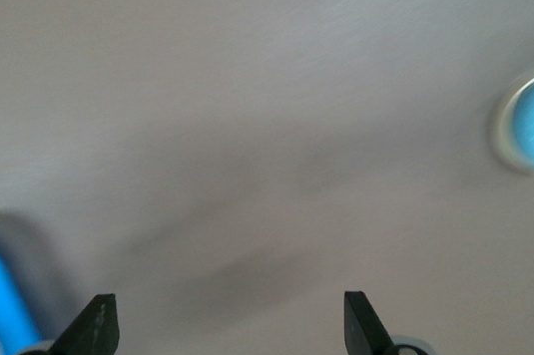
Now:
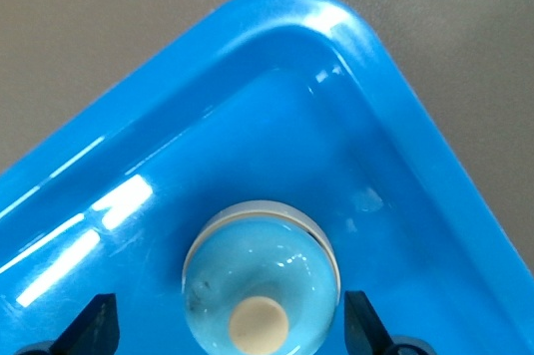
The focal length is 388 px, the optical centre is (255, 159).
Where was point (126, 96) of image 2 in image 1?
out of view
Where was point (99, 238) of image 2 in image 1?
out of view
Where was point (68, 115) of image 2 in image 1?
out of view
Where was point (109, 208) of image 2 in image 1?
out of view
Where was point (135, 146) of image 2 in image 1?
out of view
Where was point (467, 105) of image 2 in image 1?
[81, 297]
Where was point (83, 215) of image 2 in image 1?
out of view
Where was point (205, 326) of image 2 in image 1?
out of view
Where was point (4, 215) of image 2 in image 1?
out of view
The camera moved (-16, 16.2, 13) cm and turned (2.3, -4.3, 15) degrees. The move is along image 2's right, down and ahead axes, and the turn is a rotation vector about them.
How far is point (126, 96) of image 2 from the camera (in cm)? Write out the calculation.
Match in image 1: out of view, so can't triangulate
Estimated depth: about 12.8 cm
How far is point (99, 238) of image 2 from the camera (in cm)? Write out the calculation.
Match in image 1: out of view, so can't triangulate
Estimated depth: about 16.8 cm
